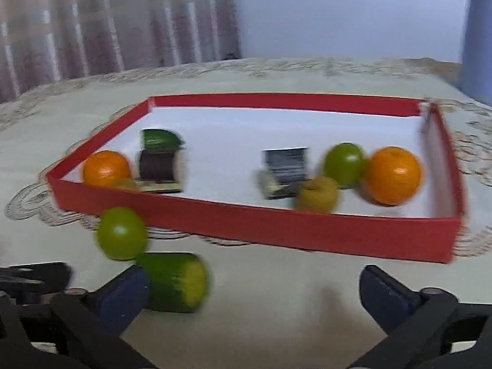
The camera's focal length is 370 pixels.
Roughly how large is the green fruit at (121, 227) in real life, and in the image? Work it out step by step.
Real size: about 3.4 cm
Edges: (121, 207), (121, 260)
Size in the image = 260 - 207 = 53 px
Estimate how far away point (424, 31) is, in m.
0.952
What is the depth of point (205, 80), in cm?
56.5
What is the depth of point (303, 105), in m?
0.366
